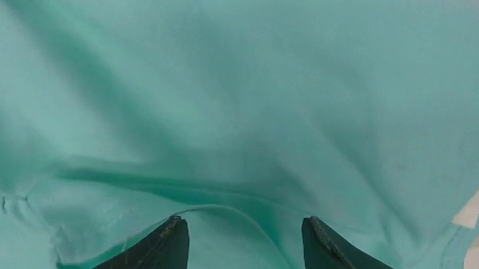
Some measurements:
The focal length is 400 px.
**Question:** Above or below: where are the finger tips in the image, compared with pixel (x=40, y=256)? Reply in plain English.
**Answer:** The finger tips appear above pixel (x=40, y=256) in the image.

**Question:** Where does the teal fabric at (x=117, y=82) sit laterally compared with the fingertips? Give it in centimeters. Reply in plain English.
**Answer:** Relative to the jaws, the side-to-side position of the teal fabric is 5.0 centimetres left.

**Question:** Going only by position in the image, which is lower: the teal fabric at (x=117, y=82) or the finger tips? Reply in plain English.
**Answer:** In the image, the finger tips appear lower than the teal fabric at (x=117, y=82).

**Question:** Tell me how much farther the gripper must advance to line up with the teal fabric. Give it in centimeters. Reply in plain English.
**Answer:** Depth-wise, along the approach, the teal fabric lies in front of the fingers by 4.8 centimetres.

